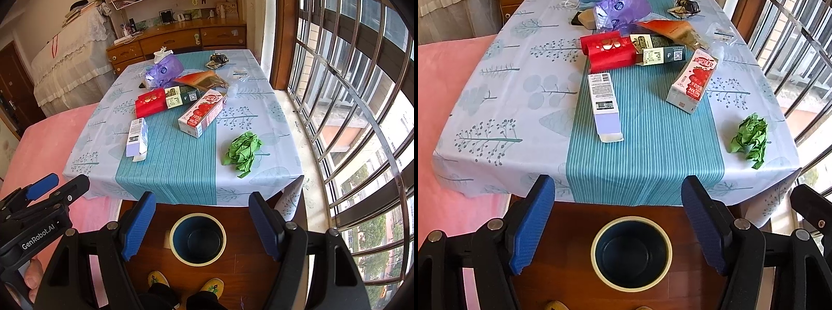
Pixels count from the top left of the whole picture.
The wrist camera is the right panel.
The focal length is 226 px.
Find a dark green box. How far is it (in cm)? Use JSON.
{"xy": [661, 52], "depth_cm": 38.4}
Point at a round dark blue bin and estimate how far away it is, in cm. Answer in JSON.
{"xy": [631, 253], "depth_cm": 79.0}
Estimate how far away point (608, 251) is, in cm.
78.6
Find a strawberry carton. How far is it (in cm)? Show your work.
Position in the image: (694, 87)
Opposite edges: (679, 73), (706, 87)
Size in pixels = √((706 − 679)² + (87 − 73)²) = 30 px
Actual size ≈ 4.9 cm
Distance from the camera = focal length × actual size / size in pixels = 226 × 4.9 / 30 = 36.9 cm
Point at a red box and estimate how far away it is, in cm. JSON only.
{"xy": [609, 52], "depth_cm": 39.2}
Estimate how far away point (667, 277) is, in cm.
74.0
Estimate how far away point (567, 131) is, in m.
0.331
